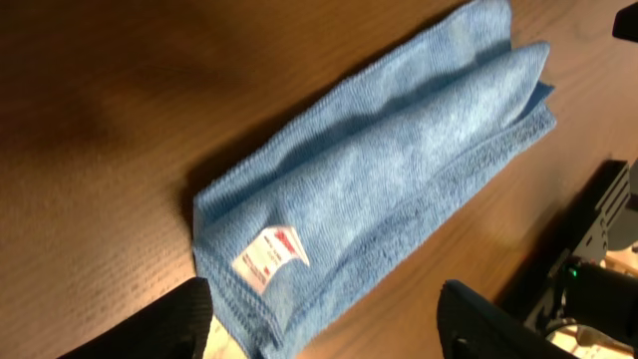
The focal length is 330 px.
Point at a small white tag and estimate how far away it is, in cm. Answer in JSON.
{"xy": [275, 247], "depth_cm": 15.5}
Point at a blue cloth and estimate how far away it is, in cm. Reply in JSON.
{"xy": [366, 173], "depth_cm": 18.9}
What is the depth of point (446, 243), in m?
0.271
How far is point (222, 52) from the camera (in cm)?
15.6
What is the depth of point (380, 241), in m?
0.212
